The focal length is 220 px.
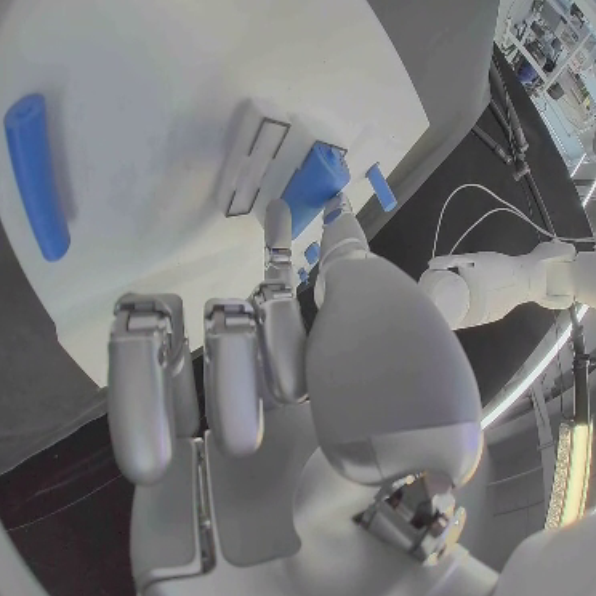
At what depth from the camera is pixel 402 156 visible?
26.3 cm

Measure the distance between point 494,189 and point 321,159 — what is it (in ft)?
2.34

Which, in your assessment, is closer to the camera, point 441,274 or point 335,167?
point 335,167

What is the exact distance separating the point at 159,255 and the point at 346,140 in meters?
0.16

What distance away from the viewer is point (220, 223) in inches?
5.72

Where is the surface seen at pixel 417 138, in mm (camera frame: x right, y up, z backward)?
(171, 183, -244)

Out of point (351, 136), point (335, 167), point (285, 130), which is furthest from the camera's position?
point (351, 136)

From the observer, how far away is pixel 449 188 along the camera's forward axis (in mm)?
545

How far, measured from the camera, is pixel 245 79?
0.07 m

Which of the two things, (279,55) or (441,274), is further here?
(441,274)

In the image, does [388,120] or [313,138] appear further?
[388,120]

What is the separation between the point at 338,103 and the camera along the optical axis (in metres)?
0.12

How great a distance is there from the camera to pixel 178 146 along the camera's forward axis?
8.0 cm

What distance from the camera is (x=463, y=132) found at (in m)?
0.40

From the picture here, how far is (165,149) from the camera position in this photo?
7.6 cm

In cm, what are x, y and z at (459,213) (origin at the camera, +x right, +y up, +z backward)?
(51.7, 21.0, -54.7)

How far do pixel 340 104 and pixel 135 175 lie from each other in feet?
0.41

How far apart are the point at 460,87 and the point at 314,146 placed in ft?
0.95

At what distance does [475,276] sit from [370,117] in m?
0.32

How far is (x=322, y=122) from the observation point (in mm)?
124

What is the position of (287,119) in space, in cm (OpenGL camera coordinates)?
(-0.7, 7.4, -9.6)

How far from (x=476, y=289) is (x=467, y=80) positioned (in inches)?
11.09

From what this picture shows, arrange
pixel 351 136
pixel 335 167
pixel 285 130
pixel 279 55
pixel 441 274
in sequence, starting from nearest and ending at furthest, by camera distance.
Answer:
pixel 279 55 → pixel 285 130 → pixel 335 167 → pixel 351 136 → pixel 441 274
